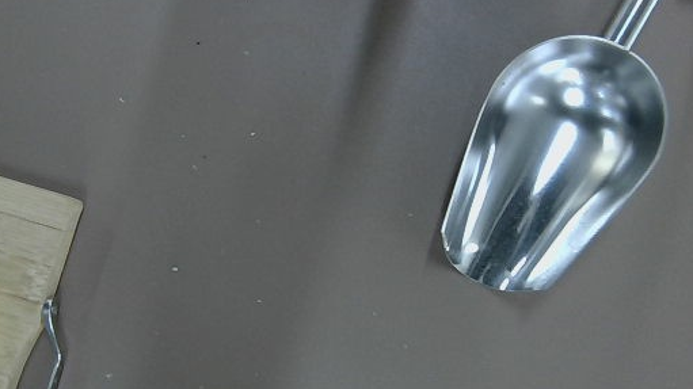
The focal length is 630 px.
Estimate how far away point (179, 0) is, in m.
0.398
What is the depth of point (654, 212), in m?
0.377
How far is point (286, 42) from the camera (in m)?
0.393
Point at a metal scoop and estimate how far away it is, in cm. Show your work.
Position in the image: (556, 164)
Edges: (519, 55), (665, 128)
Size in the image = sqrt((665 - 519)^2 + (128 - 55)^2) = 163 px
True size ≈ 8.7 cm
Depth = focal length * true size / size in the image = 630 * 8.7 / 163 = 33.6 cm
